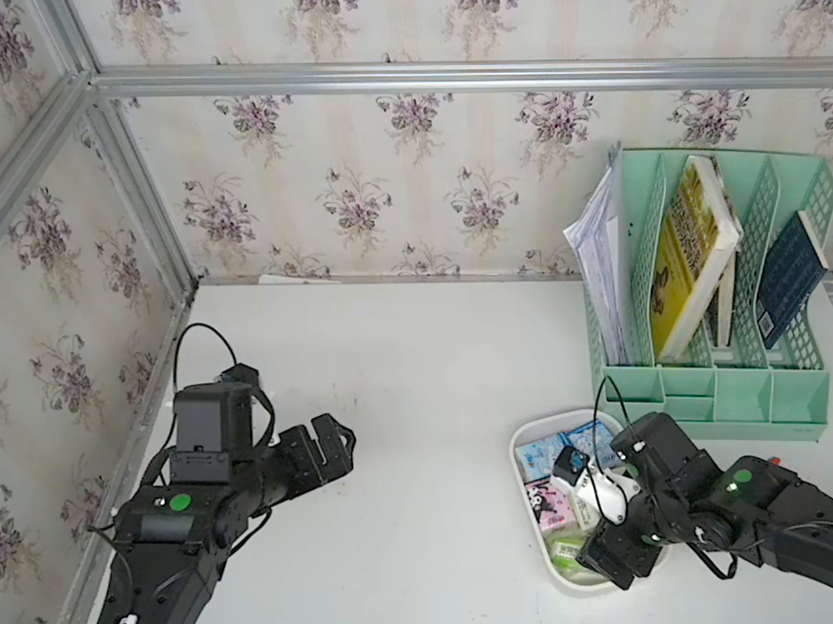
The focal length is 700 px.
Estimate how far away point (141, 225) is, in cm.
113.4
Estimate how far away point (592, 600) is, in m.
0.872
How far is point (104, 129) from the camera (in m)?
1.005
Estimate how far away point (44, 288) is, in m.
0.903
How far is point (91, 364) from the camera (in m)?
0.987
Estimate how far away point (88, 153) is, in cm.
99.9
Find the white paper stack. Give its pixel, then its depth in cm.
(596, 233), 87.9 cm
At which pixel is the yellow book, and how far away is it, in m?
(700, 232), 0.961 m
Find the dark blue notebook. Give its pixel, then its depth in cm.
(794, 267), 106.1 cm
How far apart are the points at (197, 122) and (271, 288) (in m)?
0.312
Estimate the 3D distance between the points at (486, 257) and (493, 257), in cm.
1.4
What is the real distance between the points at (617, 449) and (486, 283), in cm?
63.3
